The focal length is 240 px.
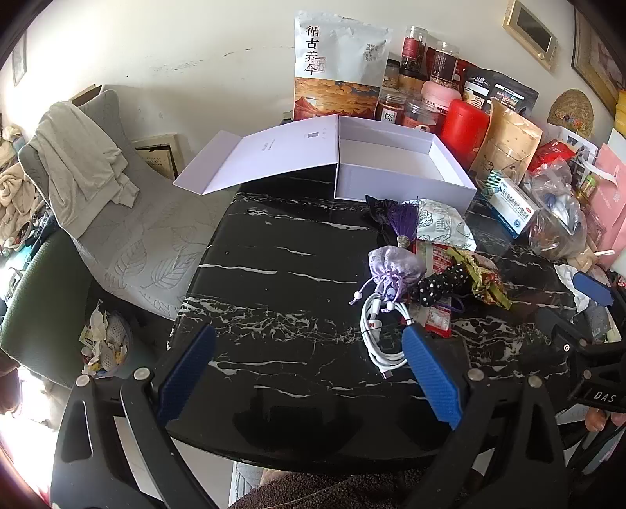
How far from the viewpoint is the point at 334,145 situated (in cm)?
34.1

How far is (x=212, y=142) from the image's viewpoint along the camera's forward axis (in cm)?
44.9

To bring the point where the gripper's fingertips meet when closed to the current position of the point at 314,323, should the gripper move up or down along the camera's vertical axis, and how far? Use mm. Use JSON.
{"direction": "down", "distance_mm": 34}

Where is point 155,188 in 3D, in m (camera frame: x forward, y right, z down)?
(0.739, -0.570, -0.237)

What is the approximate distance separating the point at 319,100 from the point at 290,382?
50.7cm

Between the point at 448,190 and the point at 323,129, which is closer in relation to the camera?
the point at 448,190

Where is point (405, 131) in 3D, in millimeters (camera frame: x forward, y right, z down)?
(455, 212, -267)

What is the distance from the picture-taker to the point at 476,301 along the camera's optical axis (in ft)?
0.809

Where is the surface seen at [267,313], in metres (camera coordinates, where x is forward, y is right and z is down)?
(0.230, -0.041, 0.061)

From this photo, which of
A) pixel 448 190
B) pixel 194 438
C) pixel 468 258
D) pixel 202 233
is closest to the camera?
pixel 194 438

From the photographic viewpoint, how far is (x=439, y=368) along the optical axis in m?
0.072

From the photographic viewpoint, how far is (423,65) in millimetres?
456

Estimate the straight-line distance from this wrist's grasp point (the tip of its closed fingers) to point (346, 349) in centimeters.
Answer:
10.3

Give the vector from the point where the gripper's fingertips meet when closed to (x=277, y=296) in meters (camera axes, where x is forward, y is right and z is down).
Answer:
(0.112, -0.032, 0.011)

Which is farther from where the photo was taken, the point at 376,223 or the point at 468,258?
the point at 376,223

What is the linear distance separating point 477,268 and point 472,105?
0.444 metres

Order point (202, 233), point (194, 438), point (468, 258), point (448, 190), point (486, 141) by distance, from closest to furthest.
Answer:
point (194, 438) < point (468, 258) < point (448, 190) < point (486, 141) < point (202, 233)

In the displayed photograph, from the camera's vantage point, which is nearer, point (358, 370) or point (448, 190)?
point (358, 370)

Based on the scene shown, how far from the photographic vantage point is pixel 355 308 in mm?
238

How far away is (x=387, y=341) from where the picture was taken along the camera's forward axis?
21.6cm

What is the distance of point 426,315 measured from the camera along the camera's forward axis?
224mm

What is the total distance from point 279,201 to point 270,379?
238 millimetres

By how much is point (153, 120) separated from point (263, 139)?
0.631 meters

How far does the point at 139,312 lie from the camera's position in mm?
787

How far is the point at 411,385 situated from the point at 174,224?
2.492 ft

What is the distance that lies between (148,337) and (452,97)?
52.35 inches

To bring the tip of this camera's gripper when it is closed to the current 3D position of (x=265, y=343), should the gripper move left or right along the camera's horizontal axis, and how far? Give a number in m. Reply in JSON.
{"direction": "left", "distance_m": 0.040}
